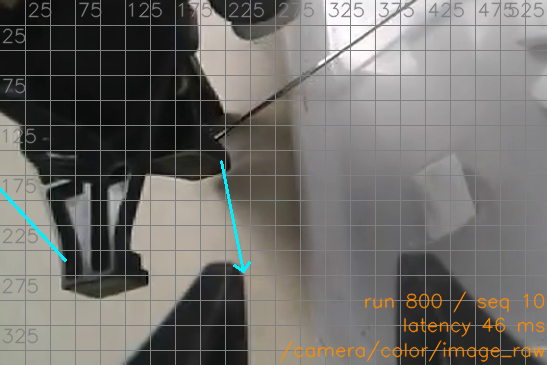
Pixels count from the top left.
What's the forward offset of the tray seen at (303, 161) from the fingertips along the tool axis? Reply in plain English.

Along where the gripper points, the separation between its tips and the tray seen at (303, 161) is 18.9cm.

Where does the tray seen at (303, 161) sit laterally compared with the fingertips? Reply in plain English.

I need to move sideways to line up with the tray seen at (303, 161), and the move is 0.3cm left.

